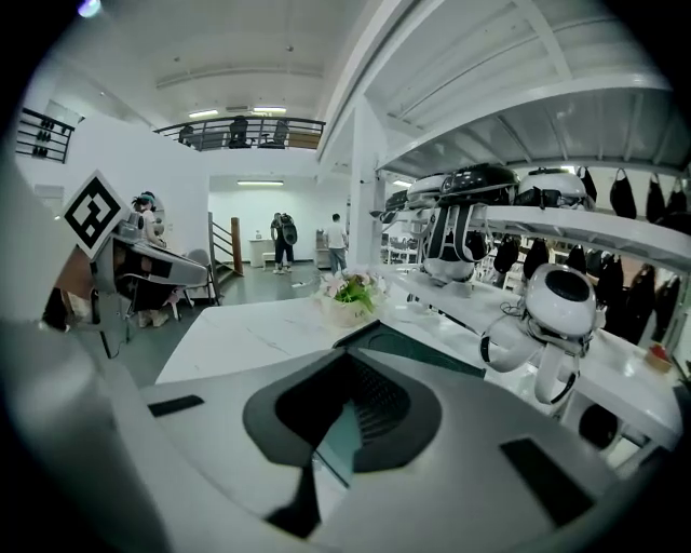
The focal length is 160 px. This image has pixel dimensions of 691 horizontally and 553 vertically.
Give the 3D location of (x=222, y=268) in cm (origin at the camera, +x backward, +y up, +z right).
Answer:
(-315.8, 4.7, -278.7)

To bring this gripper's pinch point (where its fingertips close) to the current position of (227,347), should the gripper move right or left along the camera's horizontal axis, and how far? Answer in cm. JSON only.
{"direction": "left", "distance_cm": 30.2}

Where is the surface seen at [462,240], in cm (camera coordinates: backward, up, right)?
(-52.1, 11.0, 41.8)

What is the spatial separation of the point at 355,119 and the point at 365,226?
1.12 m

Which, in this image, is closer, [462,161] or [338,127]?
[462,161]

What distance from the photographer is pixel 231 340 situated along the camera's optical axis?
1.217 feet

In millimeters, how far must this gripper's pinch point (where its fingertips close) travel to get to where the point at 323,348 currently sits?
318

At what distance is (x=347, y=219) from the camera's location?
16.561ft

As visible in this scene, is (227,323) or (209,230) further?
(209,230)

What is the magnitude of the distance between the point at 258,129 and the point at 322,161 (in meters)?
1.96

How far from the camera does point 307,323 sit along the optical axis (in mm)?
490

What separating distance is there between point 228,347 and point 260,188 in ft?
16.20

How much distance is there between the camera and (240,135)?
283.8 centimetres

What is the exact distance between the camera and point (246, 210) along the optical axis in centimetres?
402.4

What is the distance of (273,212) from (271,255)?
125.6 cm

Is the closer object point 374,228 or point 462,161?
point 462,161

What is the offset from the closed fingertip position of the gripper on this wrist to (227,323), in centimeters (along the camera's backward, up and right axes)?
(-33.8, -11.7, -37.9)

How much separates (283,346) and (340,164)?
413.1 centimetres

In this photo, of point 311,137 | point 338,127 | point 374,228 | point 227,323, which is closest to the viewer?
point 227,323

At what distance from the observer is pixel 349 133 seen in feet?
6.02

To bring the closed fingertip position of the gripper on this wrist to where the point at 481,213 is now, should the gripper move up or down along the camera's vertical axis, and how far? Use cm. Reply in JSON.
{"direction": "up", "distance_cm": 26.4}

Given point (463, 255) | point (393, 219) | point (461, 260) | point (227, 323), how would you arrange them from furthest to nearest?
1. point (393, 219)
2. point (461, 260)
3. point (463, 255)
4. point (227, 323)

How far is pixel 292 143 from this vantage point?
10.562 ft

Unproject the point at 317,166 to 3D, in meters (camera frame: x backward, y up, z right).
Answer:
(-3.484, 2.460, -0.701)

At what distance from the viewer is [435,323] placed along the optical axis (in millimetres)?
1282

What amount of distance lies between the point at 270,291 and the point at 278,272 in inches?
44.64

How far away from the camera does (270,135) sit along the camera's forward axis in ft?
10.10
